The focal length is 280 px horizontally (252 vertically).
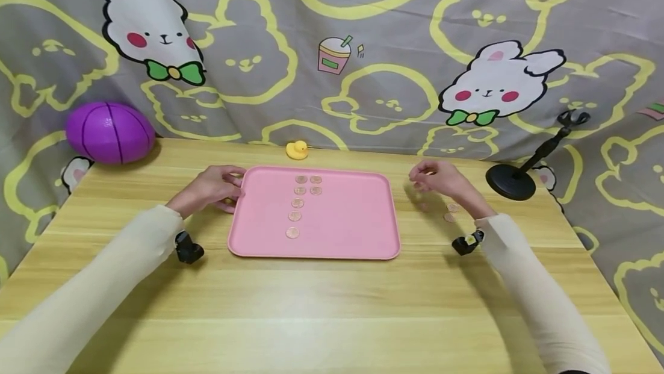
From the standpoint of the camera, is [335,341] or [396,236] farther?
[396,236]

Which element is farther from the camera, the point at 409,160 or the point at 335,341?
the point at 409,160

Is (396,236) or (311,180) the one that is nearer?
(396,236)

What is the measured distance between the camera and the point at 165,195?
53.1cm

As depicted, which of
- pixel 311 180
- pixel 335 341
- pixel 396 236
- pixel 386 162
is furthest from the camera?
pixel 386 162

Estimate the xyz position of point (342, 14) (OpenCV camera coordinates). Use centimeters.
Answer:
(1.7, -28.9, 42.6)

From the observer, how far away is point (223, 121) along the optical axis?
0.60m

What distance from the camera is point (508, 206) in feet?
2.10

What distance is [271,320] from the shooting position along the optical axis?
417 millimetres

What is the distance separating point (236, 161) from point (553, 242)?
2.335 feet

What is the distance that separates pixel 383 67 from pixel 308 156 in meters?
0.26

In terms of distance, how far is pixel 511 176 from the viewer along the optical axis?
647 mm

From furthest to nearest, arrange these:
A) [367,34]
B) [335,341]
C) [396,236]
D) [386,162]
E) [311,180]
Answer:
[386,162]
[311,180]
[396,236]
[367,34]
[335,341]

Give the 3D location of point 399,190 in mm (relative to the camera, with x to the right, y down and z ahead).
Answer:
(148, 8, 612)

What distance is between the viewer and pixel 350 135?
642mm

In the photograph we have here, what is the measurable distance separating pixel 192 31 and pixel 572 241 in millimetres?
823

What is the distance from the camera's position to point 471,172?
2.229ft

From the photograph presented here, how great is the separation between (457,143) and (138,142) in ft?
2.21

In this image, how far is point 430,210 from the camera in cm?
58.7

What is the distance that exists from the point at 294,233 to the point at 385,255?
169 mm

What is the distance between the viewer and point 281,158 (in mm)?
638

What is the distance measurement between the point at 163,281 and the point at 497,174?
71.6 centimetres

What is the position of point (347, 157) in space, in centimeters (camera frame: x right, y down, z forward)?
(3.7, -7.9, 66.4)
